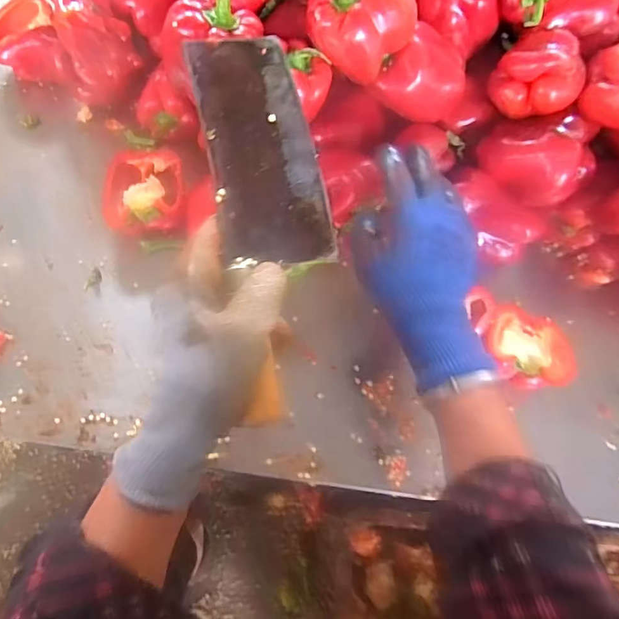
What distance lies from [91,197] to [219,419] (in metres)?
0.35

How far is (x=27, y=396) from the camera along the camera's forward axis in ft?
1.43

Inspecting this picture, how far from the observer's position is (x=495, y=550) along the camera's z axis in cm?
30.0

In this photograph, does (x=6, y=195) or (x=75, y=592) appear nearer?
(x=75, y=592)

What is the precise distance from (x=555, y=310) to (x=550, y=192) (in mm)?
127

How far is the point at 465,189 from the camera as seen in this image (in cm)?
48.6

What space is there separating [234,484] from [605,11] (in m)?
0.77

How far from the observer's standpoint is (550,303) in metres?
0.55

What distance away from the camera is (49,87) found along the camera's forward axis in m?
0.56

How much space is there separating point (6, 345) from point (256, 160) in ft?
1.05

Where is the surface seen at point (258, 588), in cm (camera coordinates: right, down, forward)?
(-8.4, 40.5, 75.3)

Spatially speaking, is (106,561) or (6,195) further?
(6,195)

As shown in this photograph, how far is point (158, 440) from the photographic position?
26.8cm

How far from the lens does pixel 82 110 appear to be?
54.2 cm

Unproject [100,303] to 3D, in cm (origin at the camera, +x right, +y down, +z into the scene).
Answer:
(-21.8, -0.7, 47.3)

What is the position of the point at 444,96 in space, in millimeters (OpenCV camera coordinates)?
(128, -210, 473)

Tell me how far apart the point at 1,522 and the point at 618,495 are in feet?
2.64

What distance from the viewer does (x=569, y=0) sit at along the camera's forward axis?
0.47 metres

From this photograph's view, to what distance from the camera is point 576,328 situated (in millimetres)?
523

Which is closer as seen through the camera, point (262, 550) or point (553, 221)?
point (553, 221)

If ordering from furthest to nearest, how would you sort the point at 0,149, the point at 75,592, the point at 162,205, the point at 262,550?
the point at 262,550 > the point at 0,149 > the point at 162,205 > the point at 75,592

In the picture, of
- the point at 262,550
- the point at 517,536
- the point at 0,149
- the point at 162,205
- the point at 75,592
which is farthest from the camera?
the point at 262,550

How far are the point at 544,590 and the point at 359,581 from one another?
0.35m
